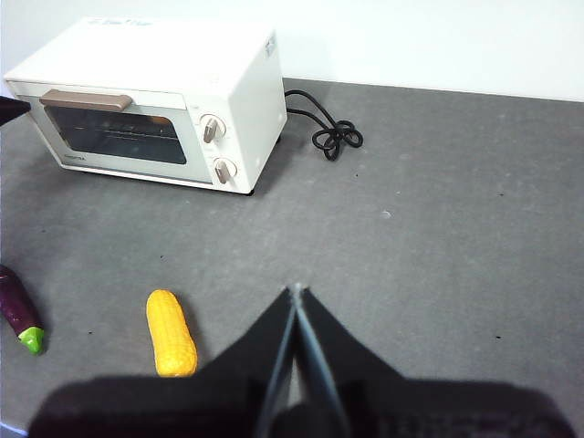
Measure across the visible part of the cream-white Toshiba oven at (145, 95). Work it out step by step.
Physical size ≈ 26.9 cm
Edges: (142, 178), (148, 20)
Size in pixels = √((148 − 142)² + (178 − 20)²) = 158 px
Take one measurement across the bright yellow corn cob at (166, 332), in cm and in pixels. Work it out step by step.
Physical size ≈ 4.4 cm
Edges: (151, 336), (188, 329)
Size in pixels = √((188 − 151)² + (336 − 329)²) = 38 px
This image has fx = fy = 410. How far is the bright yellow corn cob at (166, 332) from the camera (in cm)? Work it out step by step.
Depth = focal length × physical size ÷ size in pixels = 410 × 4.4 ÷ 38 = 47.5 cm
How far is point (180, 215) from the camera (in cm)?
67.3
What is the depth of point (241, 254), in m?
0.610
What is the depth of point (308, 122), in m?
0.824
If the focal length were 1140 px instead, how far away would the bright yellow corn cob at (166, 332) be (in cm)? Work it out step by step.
Depth = focal length × physical size ÷ size in pixels = 1140 × 4.4 ÷ 38 = 132.0 cm
